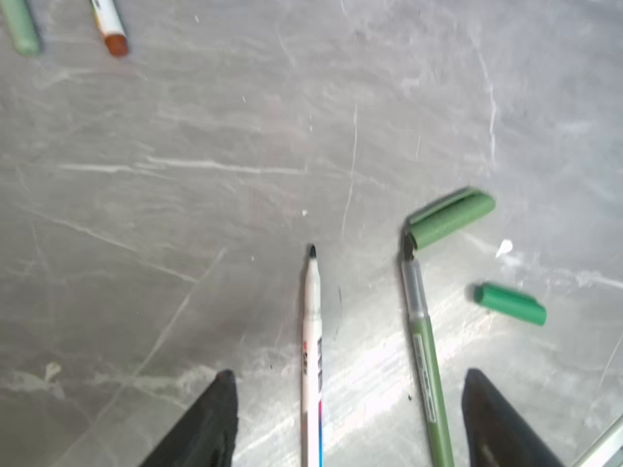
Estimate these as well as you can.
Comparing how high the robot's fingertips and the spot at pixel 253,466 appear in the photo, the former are higher.
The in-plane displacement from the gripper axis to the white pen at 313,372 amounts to 2.0 centimetres left and 6.8 centimetres down.
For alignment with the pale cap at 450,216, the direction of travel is right.
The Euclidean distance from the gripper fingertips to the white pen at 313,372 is 9.1 centimetres.
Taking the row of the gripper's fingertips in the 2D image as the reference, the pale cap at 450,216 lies above it.
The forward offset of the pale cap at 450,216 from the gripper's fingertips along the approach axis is 11.4 centimetres.
